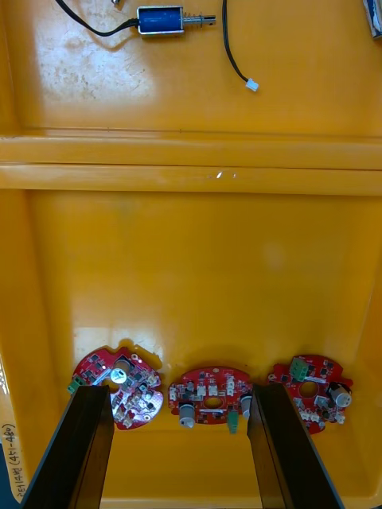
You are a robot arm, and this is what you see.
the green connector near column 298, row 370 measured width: 16 millimetres
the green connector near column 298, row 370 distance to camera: 301 millimetres
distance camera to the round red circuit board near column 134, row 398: 305 millimetres
